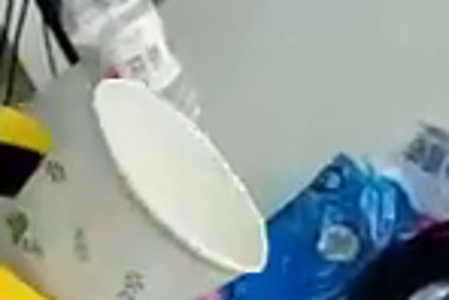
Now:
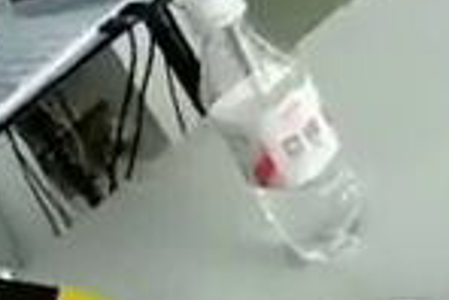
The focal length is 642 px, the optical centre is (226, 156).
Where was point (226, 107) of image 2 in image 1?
[82, 34]
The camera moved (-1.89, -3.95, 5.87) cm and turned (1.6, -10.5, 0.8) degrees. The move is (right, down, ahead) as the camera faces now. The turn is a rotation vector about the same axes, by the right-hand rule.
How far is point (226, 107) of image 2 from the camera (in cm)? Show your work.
In image 1: (82, 34)
Lens distortion: too large to triangulate
Estimated depth ~ 33.9 cm
